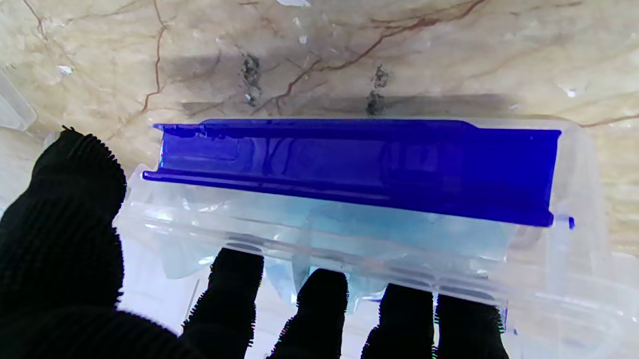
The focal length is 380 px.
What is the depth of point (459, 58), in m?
0.120
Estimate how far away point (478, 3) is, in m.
0.103
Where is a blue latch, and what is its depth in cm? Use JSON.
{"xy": [357, 167], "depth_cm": 12.2}
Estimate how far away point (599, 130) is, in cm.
12.6
